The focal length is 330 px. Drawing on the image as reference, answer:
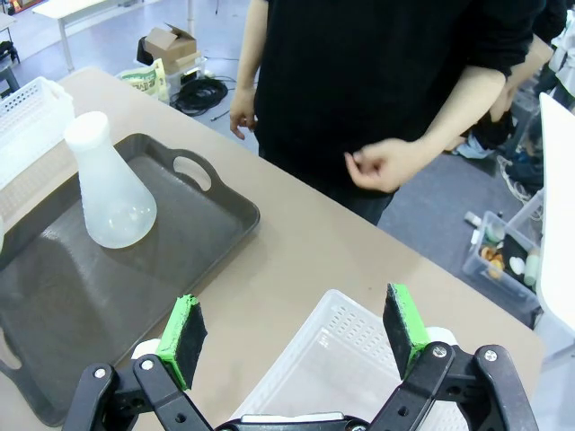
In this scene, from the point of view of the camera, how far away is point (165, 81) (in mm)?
1751

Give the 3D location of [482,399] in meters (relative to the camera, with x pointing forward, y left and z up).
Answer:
(0.086, -0.067, -0.060)

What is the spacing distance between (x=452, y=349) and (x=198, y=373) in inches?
11.91

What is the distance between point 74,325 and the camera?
12.97 inches

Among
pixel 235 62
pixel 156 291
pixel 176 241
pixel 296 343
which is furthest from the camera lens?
pixel 235 62

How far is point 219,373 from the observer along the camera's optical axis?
32.8cm

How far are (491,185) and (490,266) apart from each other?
831 millimetres

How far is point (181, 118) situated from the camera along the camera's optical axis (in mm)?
572

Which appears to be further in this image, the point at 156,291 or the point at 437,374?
the point at 156,291

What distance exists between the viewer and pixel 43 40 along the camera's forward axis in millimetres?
2591

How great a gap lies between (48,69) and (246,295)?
3.325 metres

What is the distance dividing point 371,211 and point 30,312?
0.667m

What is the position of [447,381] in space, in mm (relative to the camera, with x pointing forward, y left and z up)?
(92, -54, -53)

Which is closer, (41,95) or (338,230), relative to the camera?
(338,230)

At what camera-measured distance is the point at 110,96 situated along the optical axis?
0.608 meters

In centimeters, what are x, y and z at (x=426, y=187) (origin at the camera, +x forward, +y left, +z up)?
(179.2, -81.2, 21.1)

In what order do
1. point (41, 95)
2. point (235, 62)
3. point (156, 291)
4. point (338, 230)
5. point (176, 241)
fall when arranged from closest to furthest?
point (156, 291)
point (176, 241)
point (338, 230)
point (41, 95)
point (235, 62)

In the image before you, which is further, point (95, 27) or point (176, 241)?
point (95, 27)

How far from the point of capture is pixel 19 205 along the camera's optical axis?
42.2 cm

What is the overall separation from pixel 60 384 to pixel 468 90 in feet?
2.208

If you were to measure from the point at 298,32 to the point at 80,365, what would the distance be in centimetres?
53.4

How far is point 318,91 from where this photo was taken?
48.0 centimetres

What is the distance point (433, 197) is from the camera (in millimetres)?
1748
